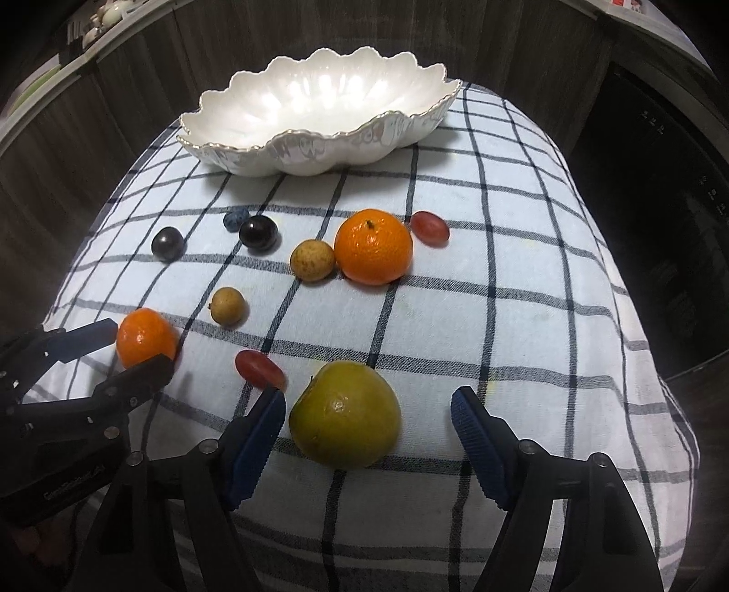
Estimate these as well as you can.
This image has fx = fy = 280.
Give the depth of the point at (382, 526) relative to the camera. In millimeters, please. Roughly is fine. Tell me briefly.
Answer: 111 millimetres from the camera.
Locate a bowl and estimate the distance from the camera (millimeters).
Answer: (315, 155), 168 millimetres
The point at (229, 419) or the point at (426, 162), which one's closer? Tell me briefly.
Answer: The point at (229, 419) is closer to the camera.
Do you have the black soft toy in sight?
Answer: no
How far apart are the point at (136, 390) and the green fruit at (345, 413) in real space, point to point, in millimeters? Roughly is fine. Tell me briefly.
Answer: Around 102 millimetres, point to point.
